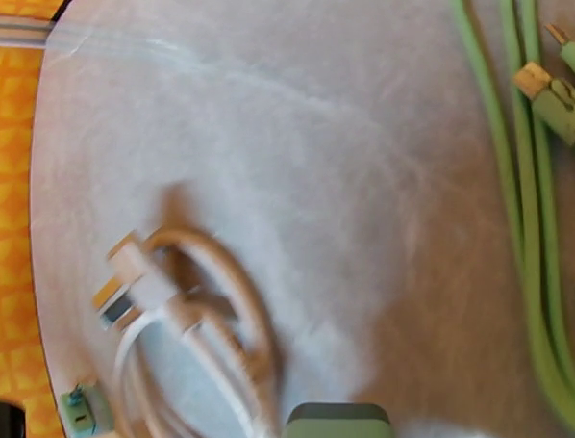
Is the spot at x=74, y=428 less than 400 mm from the camera? (Y/N)
Answer: Y
Find a green plug and give the pixel. (Use "n/a" if it's out of view.)
Answer: x=338, y=431
Estimate the distance from the camera to the spot at x=376, y=279. Use millimeters.
Answer: Seen from the camera, the spot at x=376, y=279 lies at a depth of 110 mm.
